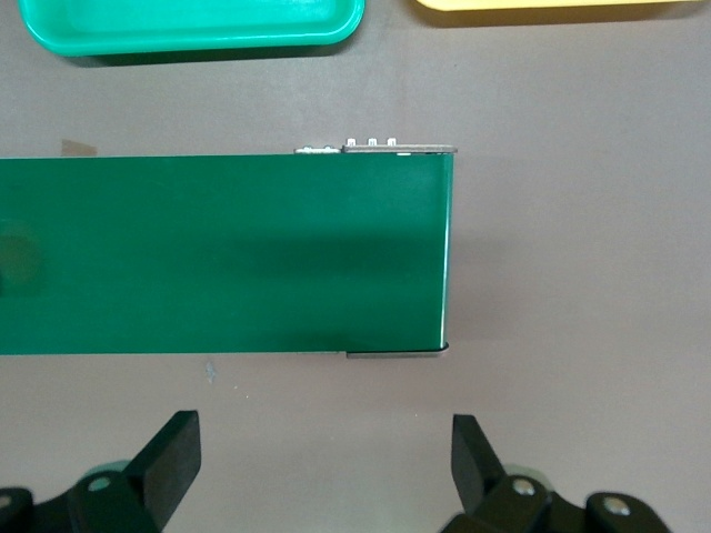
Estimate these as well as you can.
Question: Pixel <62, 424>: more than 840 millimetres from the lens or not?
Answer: no

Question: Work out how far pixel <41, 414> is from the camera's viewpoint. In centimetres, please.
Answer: 42.5 centimetres

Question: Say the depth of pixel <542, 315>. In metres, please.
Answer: 0.402 metres

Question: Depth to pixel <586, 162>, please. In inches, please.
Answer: 14.4 inches

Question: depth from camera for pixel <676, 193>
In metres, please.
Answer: 0.373 metres

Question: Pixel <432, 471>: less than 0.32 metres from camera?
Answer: no

